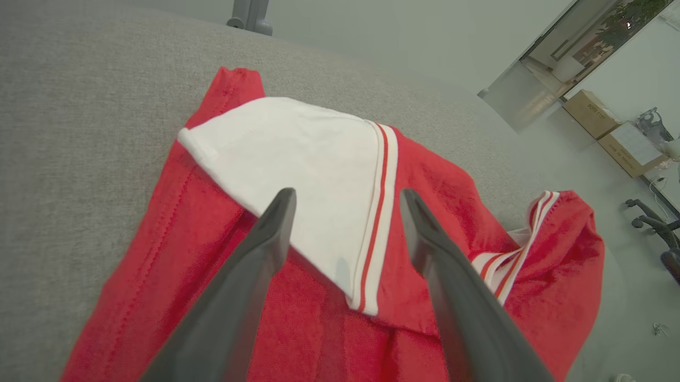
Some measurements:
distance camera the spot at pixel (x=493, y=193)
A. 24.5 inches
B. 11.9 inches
B.
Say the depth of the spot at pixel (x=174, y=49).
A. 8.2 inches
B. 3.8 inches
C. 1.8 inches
A.
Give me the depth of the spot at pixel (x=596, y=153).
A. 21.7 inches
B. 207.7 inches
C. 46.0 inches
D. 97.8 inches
D.
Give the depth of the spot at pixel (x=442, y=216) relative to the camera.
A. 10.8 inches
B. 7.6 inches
B.
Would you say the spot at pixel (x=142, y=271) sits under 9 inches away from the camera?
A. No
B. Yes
B.
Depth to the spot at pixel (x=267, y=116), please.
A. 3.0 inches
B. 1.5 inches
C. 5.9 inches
C.
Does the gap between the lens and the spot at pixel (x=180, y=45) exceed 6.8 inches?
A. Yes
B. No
A.
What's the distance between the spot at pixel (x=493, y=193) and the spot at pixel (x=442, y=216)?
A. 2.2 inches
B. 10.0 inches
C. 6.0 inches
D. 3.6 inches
C.
